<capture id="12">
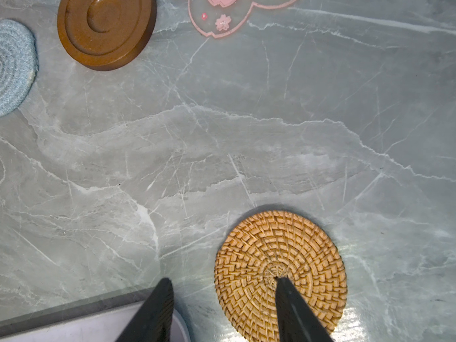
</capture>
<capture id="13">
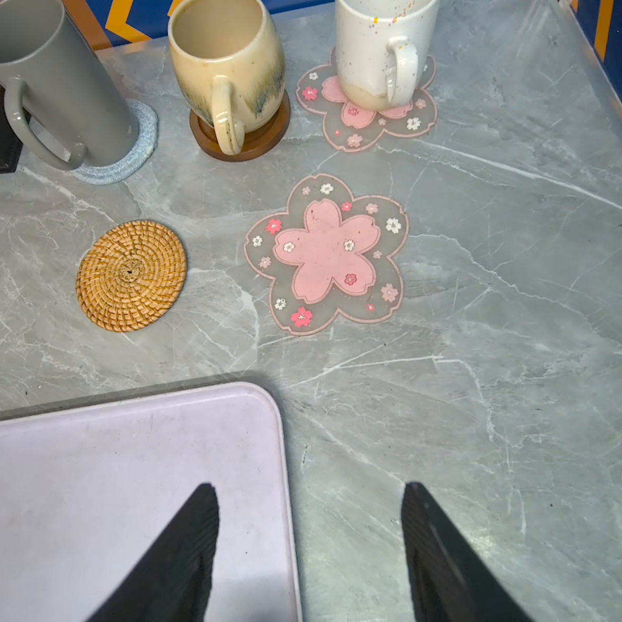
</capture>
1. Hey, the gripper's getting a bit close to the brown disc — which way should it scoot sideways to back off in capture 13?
right
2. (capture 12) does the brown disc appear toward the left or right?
left
